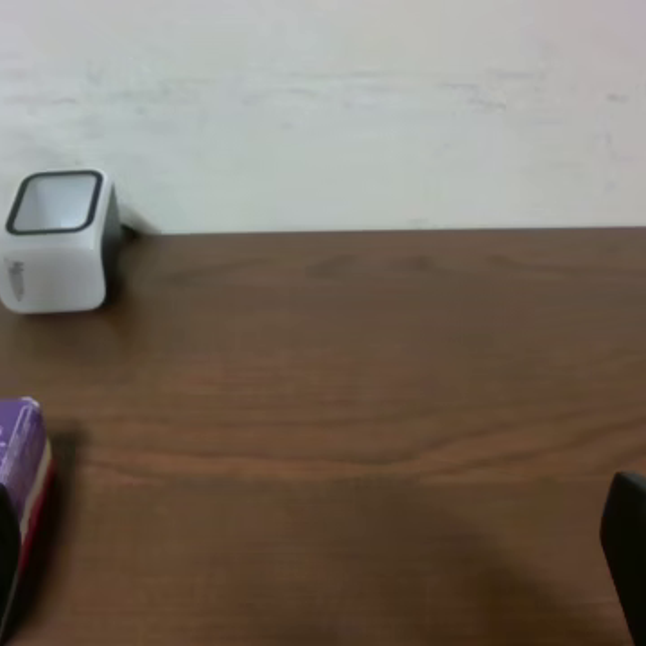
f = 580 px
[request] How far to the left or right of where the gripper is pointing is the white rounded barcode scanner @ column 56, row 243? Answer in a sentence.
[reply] Lining my fingers up with the white rounded barcode scanner @ column 56, row 243 takes a sideways move of 19 centimeters to the left.
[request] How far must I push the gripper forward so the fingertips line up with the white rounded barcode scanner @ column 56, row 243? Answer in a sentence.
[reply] The approach depth from the fingertips to the white rounded barcode scanner @ column 56, row 243 is about 36 centimeters.
